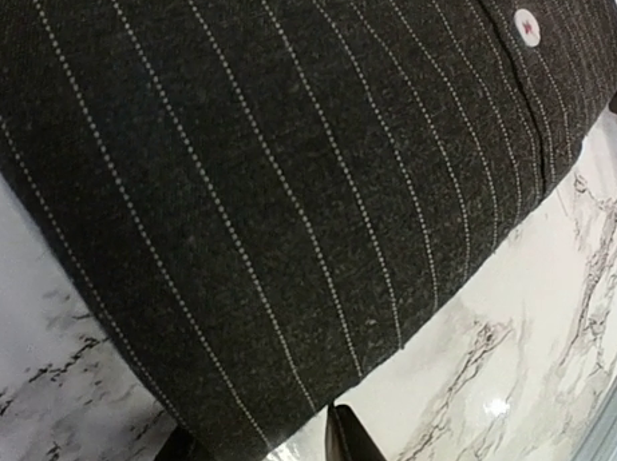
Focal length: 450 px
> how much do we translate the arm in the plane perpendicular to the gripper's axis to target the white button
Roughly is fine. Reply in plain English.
Just 7 centimetres right and 9 centimetres up.
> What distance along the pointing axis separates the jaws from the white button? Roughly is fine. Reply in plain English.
About 6 centimetres, forward only.
